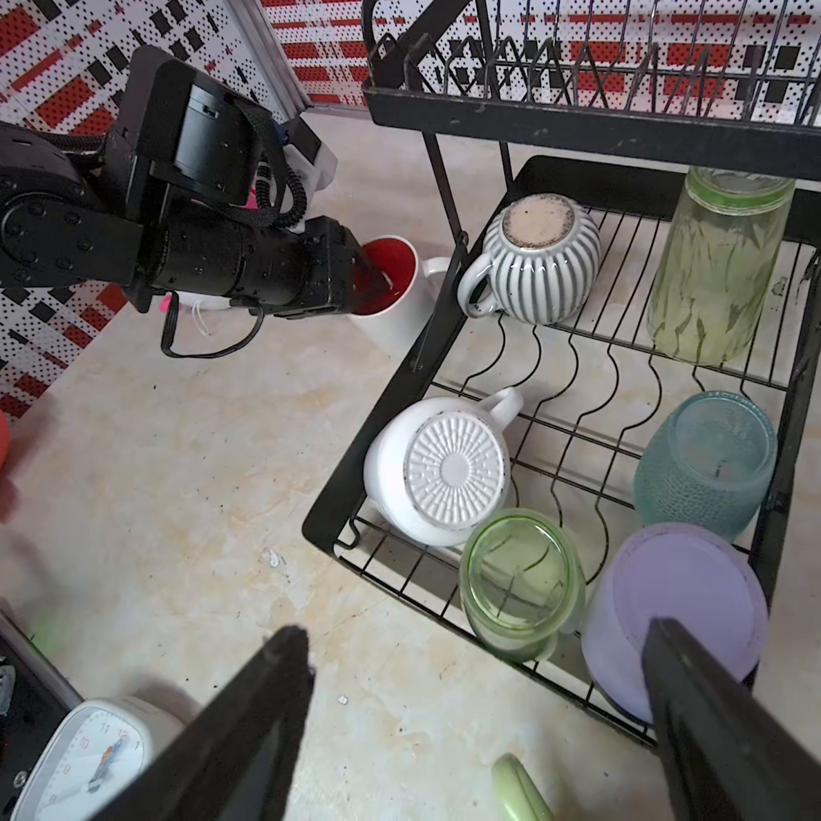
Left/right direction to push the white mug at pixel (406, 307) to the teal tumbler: right.
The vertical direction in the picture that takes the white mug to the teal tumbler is down.
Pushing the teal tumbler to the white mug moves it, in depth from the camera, farther
